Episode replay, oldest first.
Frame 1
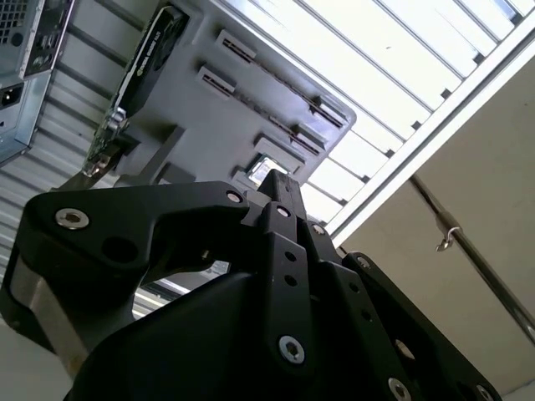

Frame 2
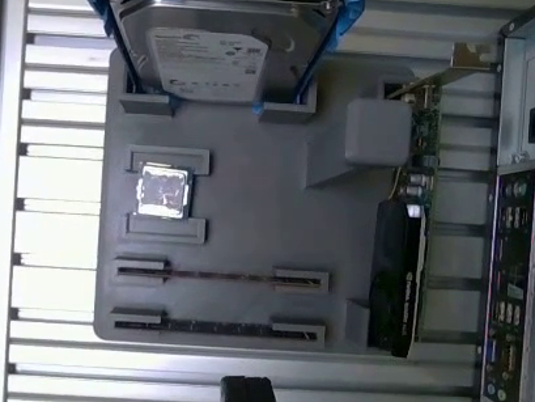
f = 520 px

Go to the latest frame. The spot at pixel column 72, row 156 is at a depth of 35.9 cm.
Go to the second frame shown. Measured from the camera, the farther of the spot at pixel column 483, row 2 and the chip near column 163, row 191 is the spot at pixel column 483, row 2.
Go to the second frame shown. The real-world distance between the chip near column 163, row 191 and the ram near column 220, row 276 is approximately 7.2 cm.
